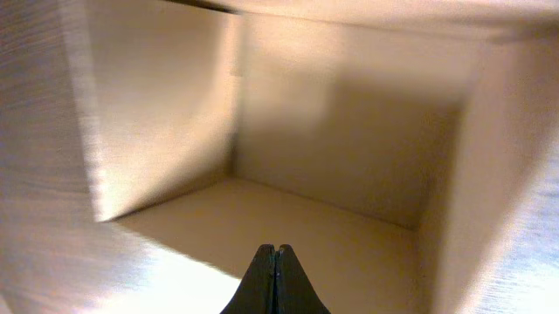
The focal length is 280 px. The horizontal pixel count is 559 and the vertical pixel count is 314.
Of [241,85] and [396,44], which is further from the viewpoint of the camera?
[241,85]

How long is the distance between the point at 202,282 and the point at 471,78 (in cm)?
31.6

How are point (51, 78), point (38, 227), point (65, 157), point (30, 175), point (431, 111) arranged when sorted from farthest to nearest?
point (38, 227) → point (30, 175) → point (65, 157) → point (51, 78) → point (431, 111)

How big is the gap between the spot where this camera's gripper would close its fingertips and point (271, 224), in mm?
102

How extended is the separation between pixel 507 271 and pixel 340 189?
124mm

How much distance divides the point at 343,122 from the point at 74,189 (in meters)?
0.346

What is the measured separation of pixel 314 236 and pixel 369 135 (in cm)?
7.9

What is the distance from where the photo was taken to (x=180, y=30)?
0.563ft

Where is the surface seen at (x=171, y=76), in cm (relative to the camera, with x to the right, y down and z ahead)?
(-6.8, -5.1, 17.6)

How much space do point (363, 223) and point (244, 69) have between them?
5.71 inches

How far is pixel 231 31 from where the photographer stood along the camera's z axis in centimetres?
20.2

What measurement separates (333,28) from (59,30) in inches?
10.37

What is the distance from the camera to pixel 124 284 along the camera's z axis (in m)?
0.389

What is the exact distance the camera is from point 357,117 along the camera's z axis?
193mm

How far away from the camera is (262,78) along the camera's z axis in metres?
0.209

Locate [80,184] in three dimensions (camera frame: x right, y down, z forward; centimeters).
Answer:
(-24.5, 3.3, 34.4)

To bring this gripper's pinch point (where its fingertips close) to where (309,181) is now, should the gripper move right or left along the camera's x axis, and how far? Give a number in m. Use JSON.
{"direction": "right", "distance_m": 0.024}

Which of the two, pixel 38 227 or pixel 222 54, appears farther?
pixel 38 227

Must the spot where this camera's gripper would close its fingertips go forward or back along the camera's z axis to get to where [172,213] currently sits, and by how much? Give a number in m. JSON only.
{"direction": "forward", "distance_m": 0.098}

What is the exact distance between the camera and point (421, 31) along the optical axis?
0.163 metres

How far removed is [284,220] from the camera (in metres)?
0.203

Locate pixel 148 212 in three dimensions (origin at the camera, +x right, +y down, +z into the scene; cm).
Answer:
(-8.9, 3.7, 19.0)

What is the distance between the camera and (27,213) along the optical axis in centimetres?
42.2

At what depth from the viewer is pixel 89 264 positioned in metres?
0.407

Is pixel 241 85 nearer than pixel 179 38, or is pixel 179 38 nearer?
pixel 179 38

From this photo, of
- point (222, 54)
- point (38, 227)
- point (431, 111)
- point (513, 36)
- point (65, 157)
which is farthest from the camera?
point (38, 227)

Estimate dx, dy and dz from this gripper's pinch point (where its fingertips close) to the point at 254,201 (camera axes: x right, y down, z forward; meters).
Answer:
(-0.019, 0.000, 0.125)
